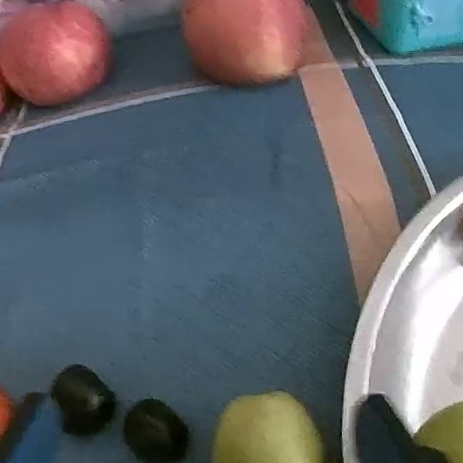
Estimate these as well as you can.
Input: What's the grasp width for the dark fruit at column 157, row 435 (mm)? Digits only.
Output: 26
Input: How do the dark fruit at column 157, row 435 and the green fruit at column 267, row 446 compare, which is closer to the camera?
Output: green fruit
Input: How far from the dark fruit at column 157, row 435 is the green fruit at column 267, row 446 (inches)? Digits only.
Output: 1.7
